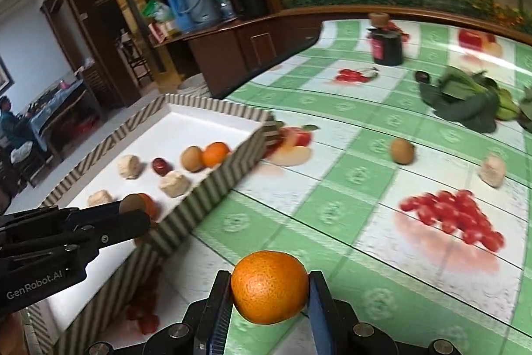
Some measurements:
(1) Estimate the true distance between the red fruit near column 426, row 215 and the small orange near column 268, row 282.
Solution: Around 153mm
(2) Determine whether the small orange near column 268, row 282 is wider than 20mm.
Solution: Yes
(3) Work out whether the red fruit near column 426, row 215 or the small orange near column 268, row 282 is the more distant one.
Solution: The red fruit
